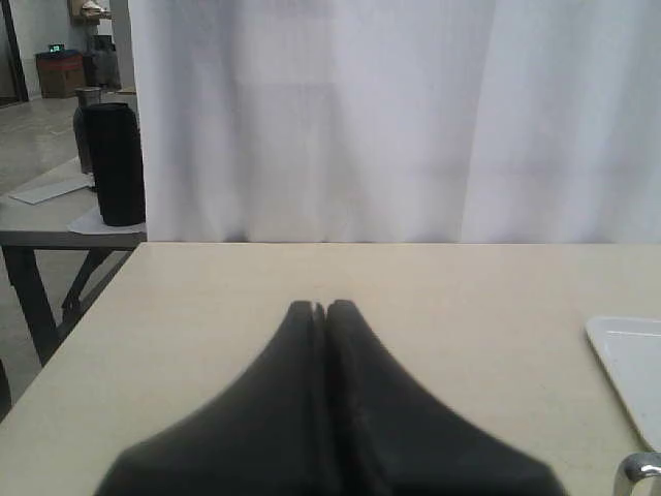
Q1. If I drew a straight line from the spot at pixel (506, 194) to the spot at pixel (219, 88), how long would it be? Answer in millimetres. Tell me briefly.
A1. I get 397 mm.

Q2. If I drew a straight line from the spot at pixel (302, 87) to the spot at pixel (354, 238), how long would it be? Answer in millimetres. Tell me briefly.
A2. I get 216 mm.

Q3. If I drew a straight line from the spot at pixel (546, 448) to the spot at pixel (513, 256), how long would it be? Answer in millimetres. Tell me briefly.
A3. I get 329 mm.

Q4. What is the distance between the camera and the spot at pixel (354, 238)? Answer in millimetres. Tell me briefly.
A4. Estimated at 705 mm.

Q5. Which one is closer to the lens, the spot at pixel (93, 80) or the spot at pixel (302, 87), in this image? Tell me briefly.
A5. The spot at pixel (302, 87) is the nearer one.

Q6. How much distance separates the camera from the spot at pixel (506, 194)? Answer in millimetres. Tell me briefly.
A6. 687 mm or so.

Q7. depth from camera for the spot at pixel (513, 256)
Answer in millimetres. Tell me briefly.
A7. Depth: 677 mm.

